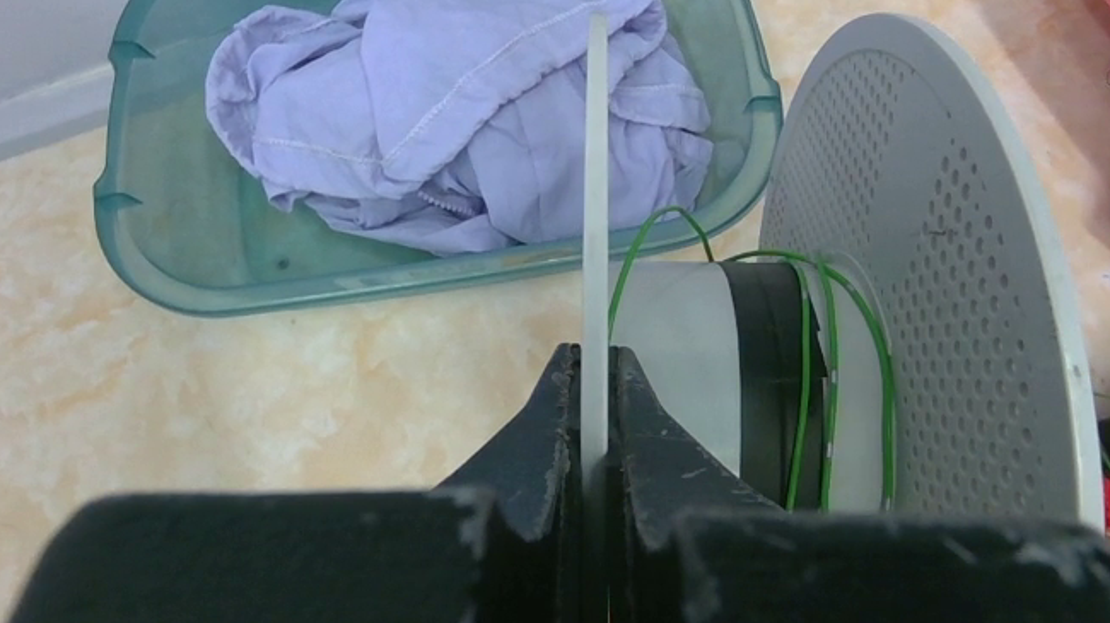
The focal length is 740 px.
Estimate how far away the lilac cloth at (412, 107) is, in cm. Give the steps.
Actual size: about 27.5 cm
Opposite edges: (220, 137), (684, 65)
Apparent size = sqrt((684 - 220)^2 + (137 - 65)^2) = 470 px
Distance from the camera = focal length * actual size / apparent size = 740 * 27.5 / 470 = 43.3 cm
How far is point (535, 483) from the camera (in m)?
0.081
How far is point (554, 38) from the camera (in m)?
0.409
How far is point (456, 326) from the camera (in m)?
0.440
